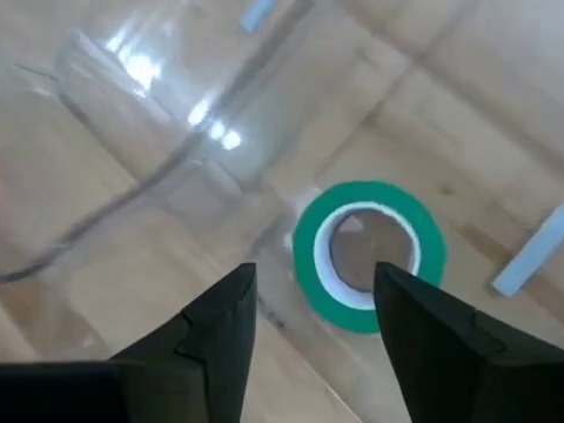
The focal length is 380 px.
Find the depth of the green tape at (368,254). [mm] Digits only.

182

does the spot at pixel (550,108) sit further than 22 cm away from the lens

no

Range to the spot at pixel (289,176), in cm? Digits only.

19.6

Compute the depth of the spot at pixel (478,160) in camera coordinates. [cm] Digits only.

17.1

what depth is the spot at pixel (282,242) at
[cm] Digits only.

19.6

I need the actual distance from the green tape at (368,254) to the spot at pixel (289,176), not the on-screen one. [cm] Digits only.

5.5

